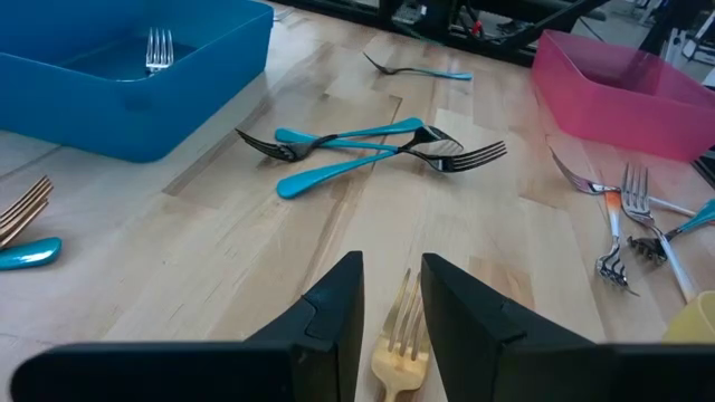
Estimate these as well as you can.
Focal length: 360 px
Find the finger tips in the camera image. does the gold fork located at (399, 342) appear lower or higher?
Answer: lower
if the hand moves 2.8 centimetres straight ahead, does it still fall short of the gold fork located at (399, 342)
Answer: yes
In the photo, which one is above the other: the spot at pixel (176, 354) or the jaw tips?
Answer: the jaw tips
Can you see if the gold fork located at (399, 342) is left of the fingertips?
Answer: no
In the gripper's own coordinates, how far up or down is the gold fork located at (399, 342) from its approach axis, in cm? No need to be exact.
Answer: down by 8 centimetres
